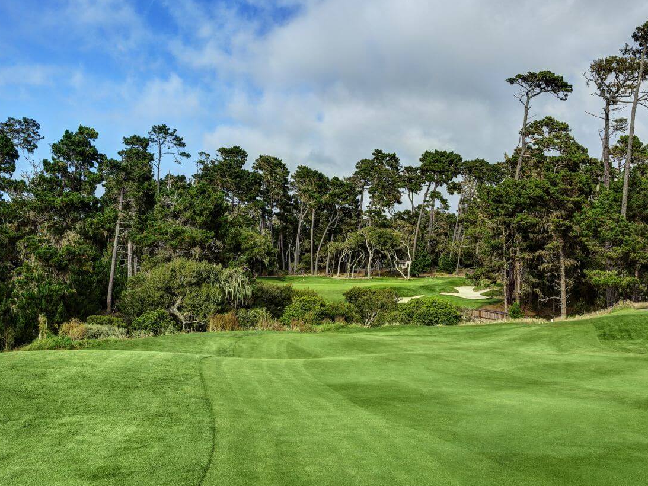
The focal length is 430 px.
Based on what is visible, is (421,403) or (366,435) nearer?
(366,435)

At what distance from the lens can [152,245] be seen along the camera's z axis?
3615 cm

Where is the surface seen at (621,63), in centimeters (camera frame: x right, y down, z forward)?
(2540, -1541, 3722)

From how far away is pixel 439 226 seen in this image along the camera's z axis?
79.7 m

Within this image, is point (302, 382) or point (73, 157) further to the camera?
point (73, 157)

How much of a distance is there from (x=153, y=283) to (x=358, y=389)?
22.1 meters

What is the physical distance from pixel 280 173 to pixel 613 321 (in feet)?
197

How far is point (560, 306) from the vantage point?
3576cm

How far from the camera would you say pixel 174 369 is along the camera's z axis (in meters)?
9.92

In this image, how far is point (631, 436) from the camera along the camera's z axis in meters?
6.02

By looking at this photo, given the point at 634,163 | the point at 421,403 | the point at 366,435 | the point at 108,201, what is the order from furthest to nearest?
1. the point at 634,163
2. the point at 108,201
3. the point at 421,403
4. the point at 366,435

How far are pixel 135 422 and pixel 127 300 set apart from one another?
23.9m

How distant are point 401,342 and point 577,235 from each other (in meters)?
21.5

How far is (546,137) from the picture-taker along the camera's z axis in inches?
1651

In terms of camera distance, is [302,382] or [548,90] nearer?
[302,382]

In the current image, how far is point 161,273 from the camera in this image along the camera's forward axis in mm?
28582

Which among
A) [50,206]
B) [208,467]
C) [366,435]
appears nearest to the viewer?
[208,467]

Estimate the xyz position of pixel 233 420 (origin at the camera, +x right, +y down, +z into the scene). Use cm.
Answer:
(-140, 272, 666)

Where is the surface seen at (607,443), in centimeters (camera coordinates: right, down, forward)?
(372, 263, 579)

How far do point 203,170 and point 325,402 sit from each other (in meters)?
66.2

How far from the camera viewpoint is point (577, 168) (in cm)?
3657

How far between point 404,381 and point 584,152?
135ft

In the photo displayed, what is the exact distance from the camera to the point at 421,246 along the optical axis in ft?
240
